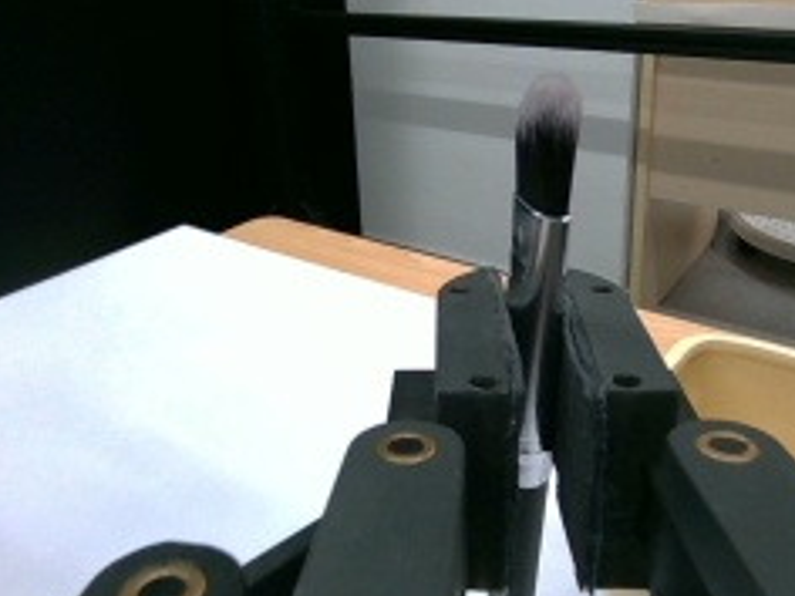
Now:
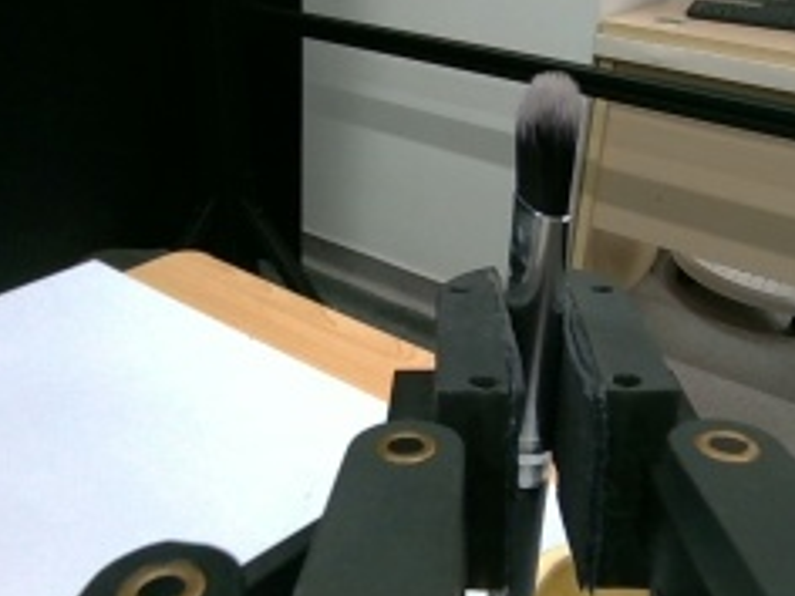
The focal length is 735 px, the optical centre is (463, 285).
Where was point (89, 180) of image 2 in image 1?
[158, 195]
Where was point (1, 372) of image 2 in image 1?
[114, 316]
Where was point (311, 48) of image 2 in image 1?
[358, 48]
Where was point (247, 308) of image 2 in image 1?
[332, 257]
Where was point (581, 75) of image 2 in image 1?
[626, 34]
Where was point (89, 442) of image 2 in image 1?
[204, 363]
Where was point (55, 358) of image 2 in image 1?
[161, 303]
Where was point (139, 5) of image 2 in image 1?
[193, 24]
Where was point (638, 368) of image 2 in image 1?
on the gripper
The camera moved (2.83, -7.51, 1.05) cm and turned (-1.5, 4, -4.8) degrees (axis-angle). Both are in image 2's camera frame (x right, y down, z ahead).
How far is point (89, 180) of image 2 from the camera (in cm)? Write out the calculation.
Same point in image 1: (158, 195)
Lens distortion: small
Corrected for the turn = (158, 195) rotated by (1.5, -4, 4.8) degrees = (104, 144)
Parallax in y = 144 - 180 = -36 px
Pixels from centre = 144 - 285 = -141 px
Depth = (focal length × move down - pixels from centre × move ahead) / parallax = (735 × (-7.51) - (-141) × 1.05) / (-36) = (-5519.85 - (-148.05)) / (-36) = -5371.8 / (-36) = 149.2 cm
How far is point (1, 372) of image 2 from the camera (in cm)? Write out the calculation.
Same point in image 1: (114, 316)
Lens distortion: small
Corrected for the turn = (114, 316) rotated by (1.5, -4, 4.8) degrees = (48, 265)
Parallax in y = 265 - 372 = -107 px
Pixels from centre = 265 - 285 = -20 px
Depth = (focal length × move down - pixels from centre × move ahead) / parallax = (735 × (-7.51) - (-20) × 1.05) / (-107) = (-5519.85 - (-21)) / (-107) = -5498.85 / (-107) = 51.4 cm
